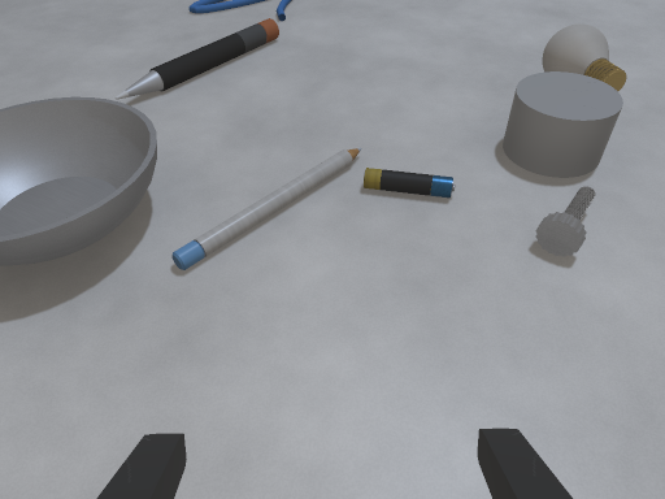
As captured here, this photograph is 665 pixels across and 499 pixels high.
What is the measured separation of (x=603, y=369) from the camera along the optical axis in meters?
0.185

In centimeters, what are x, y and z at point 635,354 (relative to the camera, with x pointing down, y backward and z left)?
(3.9, -18.9, -11.2)

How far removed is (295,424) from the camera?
17.3 cm

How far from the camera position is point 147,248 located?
0.775 ft

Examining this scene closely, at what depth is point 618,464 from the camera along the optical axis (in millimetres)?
161

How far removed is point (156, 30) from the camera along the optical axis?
1.389ft

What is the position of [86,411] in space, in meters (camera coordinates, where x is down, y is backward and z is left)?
(0.056, -0.178, 0.086)

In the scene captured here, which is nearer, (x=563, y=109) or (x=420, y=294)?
(x=420, y=294)

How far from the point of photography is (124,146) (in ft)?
0.874

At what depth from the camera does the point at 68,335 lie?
0.202 m

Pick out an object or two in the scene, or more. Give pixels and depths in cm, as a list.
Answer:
- marker [203, 59]: 35.4 cm
- bowl [69, 174]: 27.1 cm
- pen [261, 209]: 24.2 cm
- bolt [565, 226]: 21.5 cm
- bulb [582, 55]: 30.7 cm
- cylinder [560, 124]: 24.7 cm

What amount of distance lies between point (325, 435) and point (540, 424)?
0.072 meters

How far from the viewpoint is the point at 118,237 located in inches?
9.54

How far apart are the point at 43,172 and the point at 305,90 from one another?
0.547 feet

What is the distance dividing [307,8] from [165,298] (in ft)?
1.102

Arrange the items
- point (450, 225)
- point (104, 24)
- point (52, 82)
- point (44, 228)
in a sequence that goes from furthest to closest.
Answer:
1. point (104, 24)
2. point (52, 82)
3. point (450, 225)
4. point (44, 228)

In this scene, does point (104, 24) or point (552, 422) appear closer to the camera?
point (552, 422)

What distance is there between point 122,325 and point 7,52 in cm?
31.7
